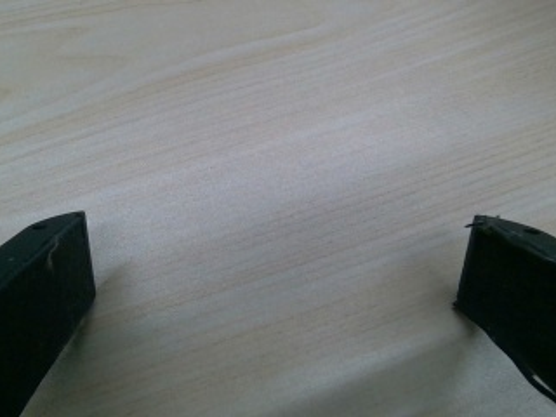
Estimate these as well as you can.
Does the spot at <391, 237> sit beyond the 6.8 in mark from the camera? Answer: no
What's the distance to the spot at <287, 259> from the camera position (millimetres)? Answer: 121 mm
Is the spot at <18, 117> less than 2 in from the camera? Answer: no
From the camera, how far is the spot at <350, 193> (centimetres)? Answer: 13.1 cm
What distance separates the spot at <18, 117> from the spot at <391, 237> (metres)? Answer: 0.142 m
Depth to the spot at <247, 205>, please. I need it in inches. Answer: 5.0 in
